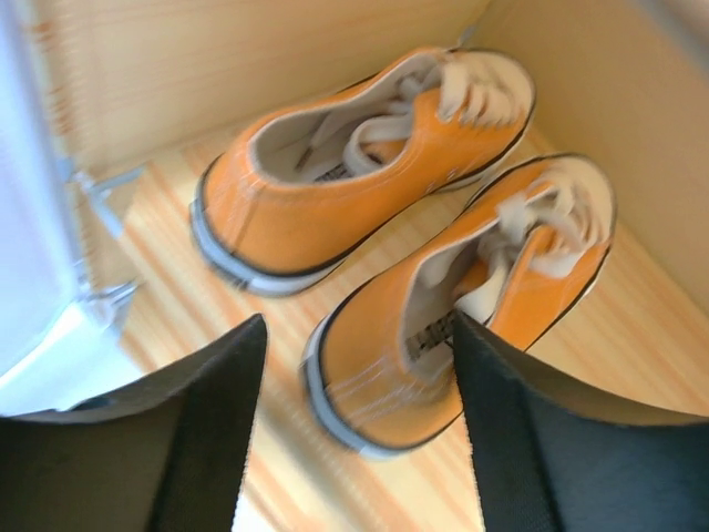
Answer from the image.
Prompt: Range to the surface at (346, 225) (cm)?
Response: 17.0 cm

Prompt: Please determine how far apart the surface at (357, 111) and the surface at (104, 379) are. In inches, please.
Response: 9.1 in

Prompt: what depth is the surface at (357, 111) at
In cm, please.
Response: 19.6 cm

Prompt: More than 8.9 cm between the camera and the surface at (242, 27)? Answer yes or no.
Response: Yes

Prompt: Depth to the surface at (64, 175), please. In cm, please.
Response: 16.5 cm

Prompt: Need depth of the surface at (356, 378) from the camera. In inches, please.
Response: 6.0 in

